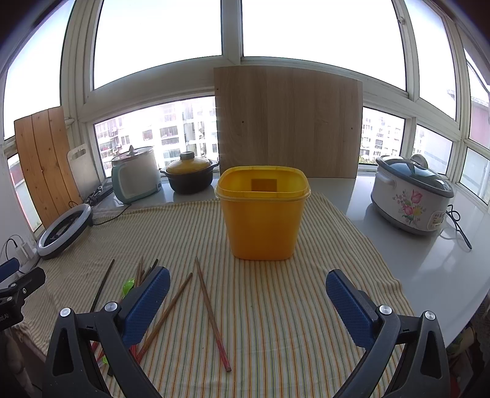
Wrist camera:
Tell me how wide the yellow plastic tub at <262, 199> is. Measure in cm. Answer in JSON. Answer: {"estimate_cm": 12.0}
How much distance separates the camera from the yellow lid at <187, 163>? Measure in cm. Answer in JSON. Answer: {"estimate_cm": 55.9}
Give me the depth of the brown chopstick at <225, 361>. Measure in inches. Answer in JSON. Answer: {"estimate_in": 7.1}
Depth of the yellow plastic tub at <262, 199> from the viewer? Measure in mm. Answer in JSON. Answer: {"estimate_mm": 251}
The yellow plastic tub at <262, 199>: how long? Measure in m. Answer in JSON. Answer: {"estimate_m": 0.172}
